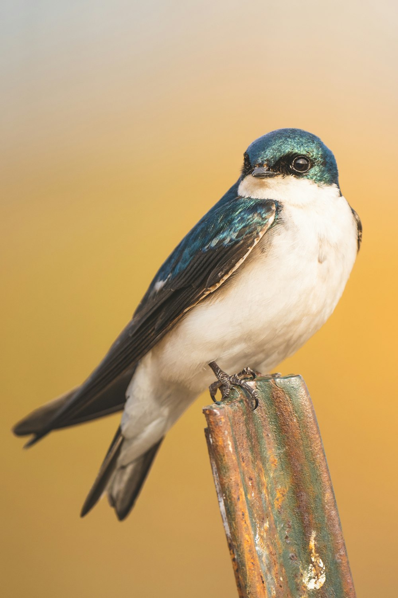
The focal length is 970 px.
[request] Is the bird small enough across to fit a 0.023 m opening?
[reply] no
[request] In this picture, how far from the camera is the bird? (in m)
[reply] 0.277
